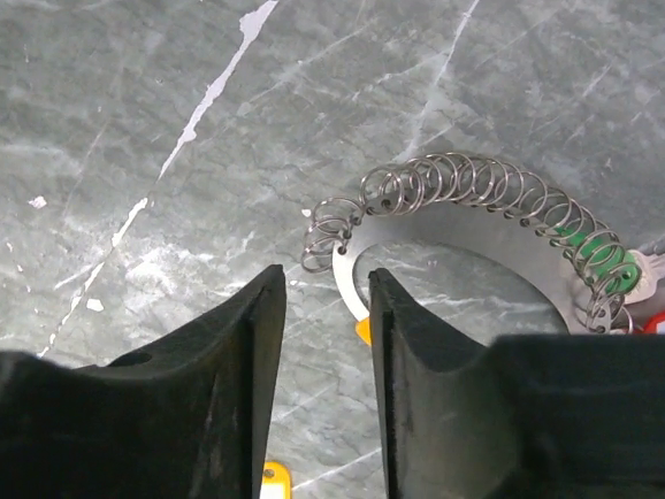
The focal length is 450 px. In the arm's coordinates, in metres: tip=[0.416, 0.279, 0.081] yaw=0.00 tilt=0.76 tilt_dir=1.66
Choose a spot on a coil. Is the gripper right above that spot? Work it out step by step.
Coil: pixel (465, 179)
Going straight down, the gripper lands at: (350, 236)
Error right in the image ≈ 0.053 m
Error up in the image ≈ 0.028 m
Image right, in the arm's axes = (cos(yaw), sin(yaw)) = (cos(0.00), sin(0.00)) = (1.000, 0.000)
Image up, in the arm's axes = (-sin(yaw), cos(yaw)) = (0.000, 1.000)
Move = error right · image right + error up · image up = 0.053 · (1.000, 0.000) + 0.028 · (0.000, 1.000) = (0.053, 0.028) m
Target = tip + move = (0.416, 0.279) + (0.053, 0.028) = (0.469, 0.307) m
Distance to move = √(0.053² + 0.028²) = 0.060 m
Lined up (within 0.02 m)? 0.060 ≥ 0.02, so no
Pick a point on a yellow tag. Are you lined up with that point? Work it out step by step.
Yellow tag: pixel (275, 476)
Going straight down, the gripper lands at: (350, 236)
Error right in the image ≈ -0.039 m
Error up in the image ≈ -0.129 m
Image right, in the arm's axes = (cos(yaw), sin(yaw)) = (cos(0.00), sin(0.00)) = (1.000, 0.000)
Image up, in the arm's axes = (-sin(yaw), cos(yaw)) = (0.000, 1.000)
Move = error right · image right + error up · image up = -0.039 · (1.000, 0.000) + (-0.129) · (0.000, 1.000) = (-0.039, -0.129) m
Target = tip + move = (0.416, 0.279) + (-0.039, -0.129) = (0.377, 0.150) m
Distance to move = √((-0.039)² + (-0.129)²) = 0.135 m
Lined up (within 0.02 m)? 0.135 ≥ 0.02, so no
